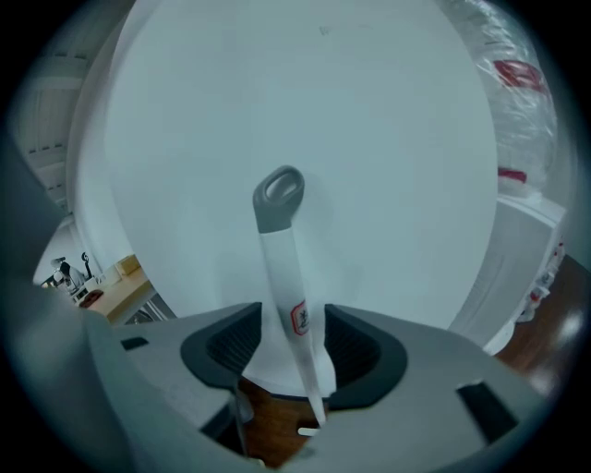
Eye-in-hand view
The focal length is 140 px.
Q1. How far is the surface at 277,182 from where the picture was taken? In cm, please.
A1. Around 9.1 cm.

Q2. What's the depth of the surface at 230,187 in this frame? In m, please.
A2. The depth is 0.097 m.

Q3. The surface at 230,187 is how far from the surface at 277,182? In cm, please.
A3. Best guess: 3.7 cm.

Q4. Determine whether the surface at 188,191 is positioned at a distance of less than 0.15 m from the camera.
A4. yes

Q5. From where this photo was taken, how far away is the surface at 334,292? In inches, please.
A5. It's 4.7 in away.

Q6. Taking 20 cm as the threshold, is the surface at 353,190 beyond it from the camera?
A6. no

